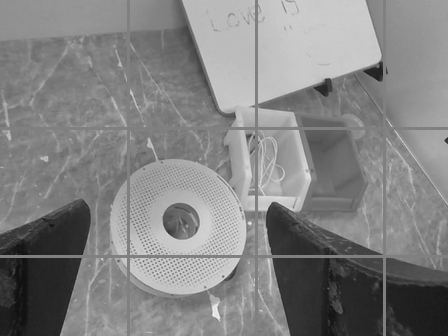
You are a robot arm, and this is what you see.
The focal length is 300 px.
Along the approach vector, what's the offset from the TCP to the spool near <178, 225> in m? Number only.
0.165
